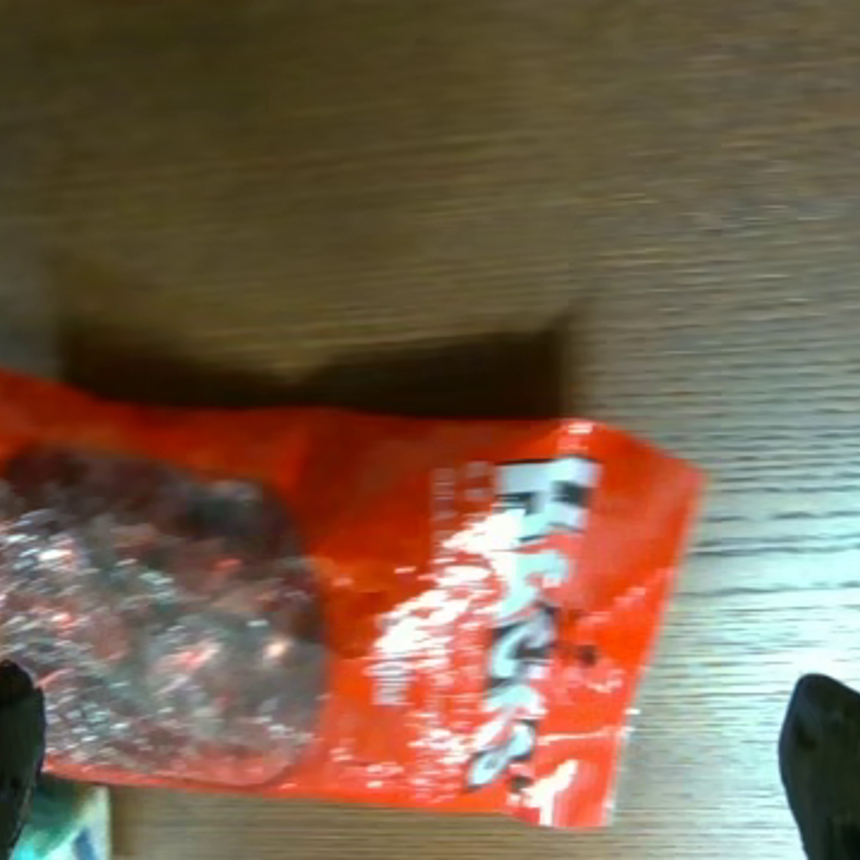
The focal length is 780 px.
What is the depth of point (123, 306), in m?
0.173
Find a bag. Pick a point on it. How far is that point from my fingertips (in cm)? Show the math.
Where the fingertips would meet: at (407, 711), depth ≈ 9.5 cm
Bag: at (323, 600), depth ≈ 15.5 cm
Ahead = object depth - fingertip depth = 15.5 - 9.5 = 6.0 cm
Right of the fingertips ≈ -1.7 cm
Down from the fingertips ≈ 0.0 cm
Straight-line distance = sqrt(ahead^2 + right^2 + down^2) = sqrt(6.0^2 + (-1.7)^2 + 0.0^2) = 6.2 cm
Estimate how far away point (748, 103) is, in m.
0.148
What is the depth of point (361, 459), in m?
0.155
